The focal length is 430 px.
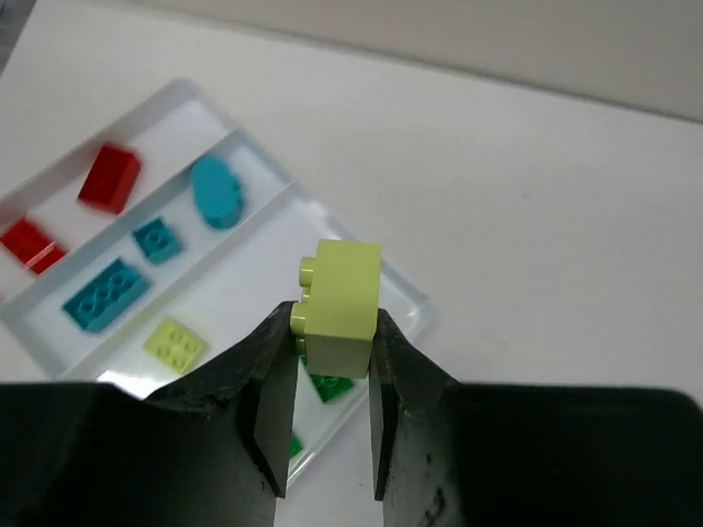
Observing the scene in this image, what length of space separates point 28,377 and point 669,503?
1.498 feet

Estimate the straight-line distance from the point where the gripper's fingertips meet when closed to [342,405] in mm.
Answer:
260

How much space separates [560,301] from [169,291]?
0.38 meters

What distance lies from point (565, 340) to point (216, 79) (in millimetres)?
461

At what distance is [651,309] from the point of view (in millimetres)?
450

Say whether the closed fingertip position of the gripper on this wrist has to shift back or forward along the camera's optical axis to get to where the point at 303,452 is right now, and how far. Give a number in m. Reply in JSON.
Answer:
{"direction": "forward", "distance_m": 0.221}

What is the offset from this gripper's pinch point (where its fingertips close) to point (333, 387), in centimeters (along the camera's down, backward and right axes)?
(8.5, -21.8, -0.9)

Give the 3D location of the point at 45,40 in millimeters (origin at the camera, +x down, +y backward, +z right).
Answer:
(-248, -465, -333)

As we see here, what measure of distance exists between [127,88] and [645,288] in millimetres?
593

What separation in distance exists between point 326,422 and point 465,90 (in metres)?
0.40

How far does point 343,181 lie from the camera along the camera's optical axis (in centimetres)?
45.3

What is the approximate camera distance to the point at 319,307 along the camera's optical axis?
11.9 centimetres

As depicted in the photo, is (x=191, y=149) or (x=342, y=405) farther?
(x=191, y=149)

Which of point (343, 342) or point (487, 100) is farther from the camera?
point (487, 100)

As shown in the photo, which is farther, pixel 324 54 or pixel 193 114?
pixel 324 54

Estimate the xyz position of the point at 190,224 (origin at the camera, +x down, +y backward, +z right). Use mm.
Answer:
(-42, -418, -156)

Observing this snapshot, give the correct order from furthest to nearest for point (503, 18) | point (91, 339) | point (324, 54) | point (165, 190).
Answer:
point (324, 54), point (503, 18), point (165, 190), point (91, 339)

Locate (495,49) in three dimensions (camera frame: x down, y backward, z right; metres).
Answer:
(-0.241, -0.473, 0.160)

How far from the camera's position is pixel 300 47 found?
0.50 meters

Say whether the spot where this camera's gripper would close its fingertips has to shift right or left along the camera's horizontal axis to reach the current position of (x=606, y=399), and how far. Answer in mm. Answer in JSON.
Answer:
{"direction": "right", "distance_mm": 26}

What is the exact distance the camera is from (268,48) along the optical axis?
493 mm

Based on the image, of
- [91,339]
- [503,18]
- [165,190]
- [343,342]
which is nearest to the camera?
[343,342]

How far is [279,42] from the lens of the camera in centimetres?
49.8

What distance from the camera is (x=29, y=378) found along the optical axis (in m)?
0.36

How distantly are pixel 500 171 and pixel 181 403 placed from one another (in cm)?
47.3

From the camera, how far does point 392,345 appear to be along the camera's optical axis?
0.10 meters

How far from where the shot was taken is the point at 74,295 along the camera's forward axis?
0.36 m
